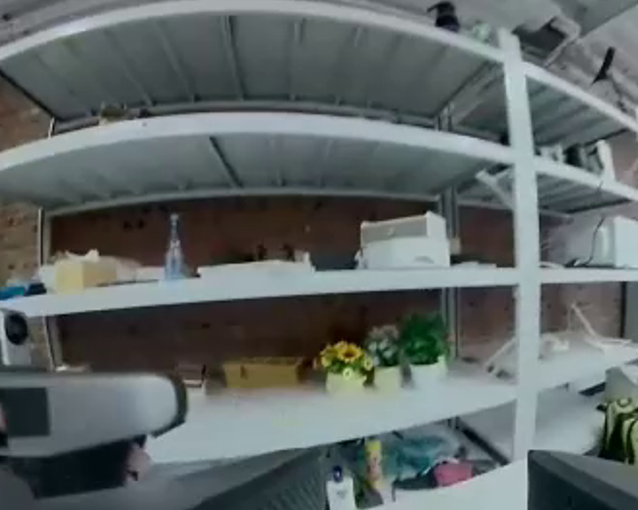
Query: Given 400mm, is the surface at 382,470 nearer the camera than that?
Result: no
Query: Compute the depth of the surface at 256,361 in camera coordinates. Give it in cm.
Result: 116.2cm
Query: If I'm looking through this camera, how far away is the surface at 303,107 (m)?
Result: 1.402m
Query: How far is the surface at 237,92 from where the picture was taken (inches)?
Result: 51.4in
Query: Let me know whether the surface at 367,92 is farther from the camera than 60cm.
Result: yes
